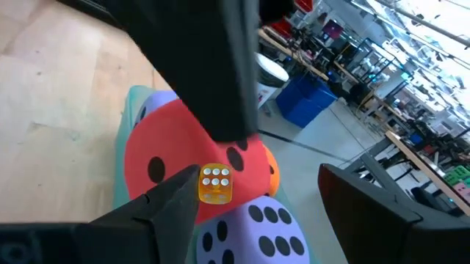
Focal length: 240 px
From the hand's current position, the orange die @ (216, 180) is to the left.
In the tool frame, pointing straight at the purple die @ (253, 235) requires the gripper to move down.
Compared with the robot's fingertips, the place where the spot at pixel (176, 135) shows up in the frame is higher.
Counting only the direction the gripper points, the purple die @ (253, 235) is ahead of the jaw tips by 58 mm.
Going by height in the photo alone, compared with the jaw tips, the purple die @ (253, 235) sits lower.
